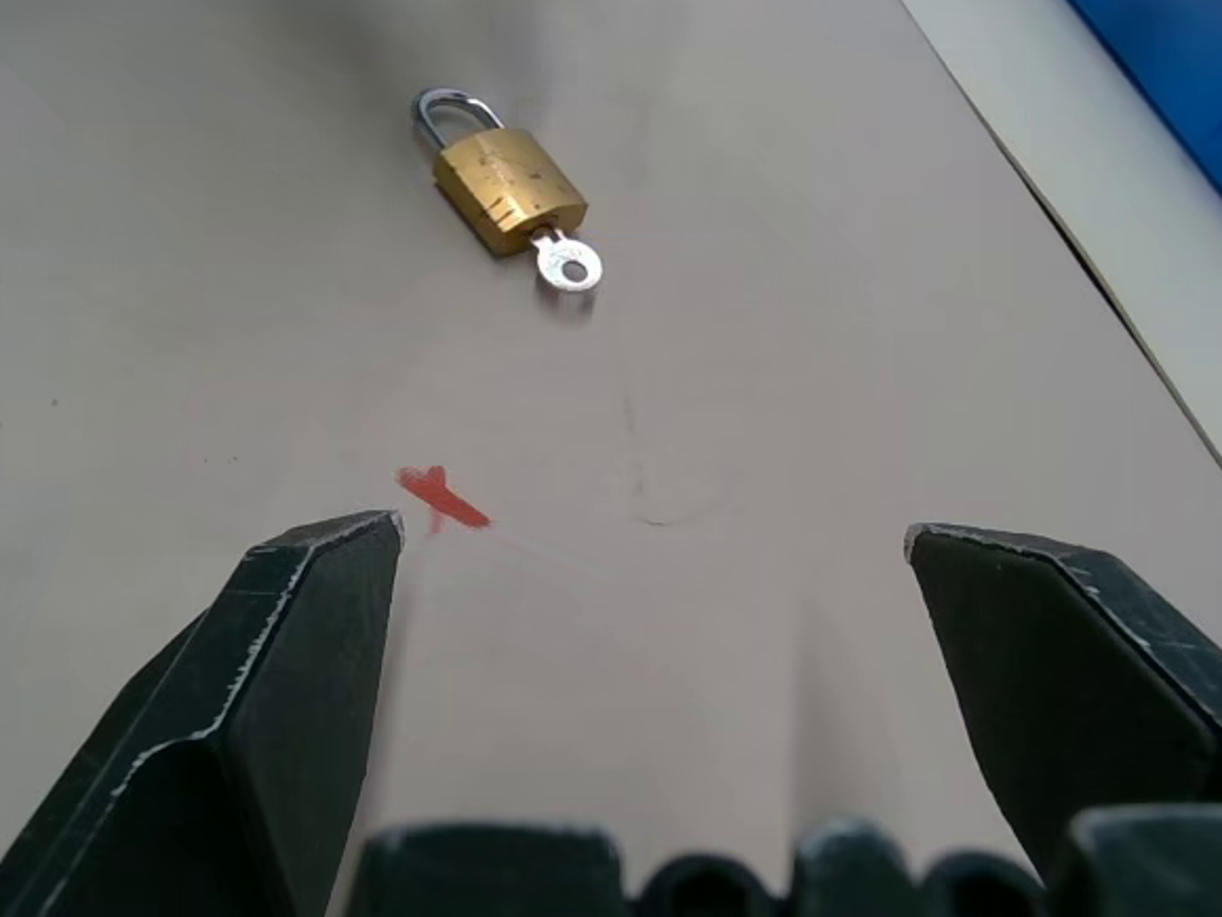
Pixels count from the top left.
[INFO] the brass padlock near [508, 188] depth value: 16.1 centimetres
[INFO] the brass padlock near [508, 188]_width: 2.1 centimetres
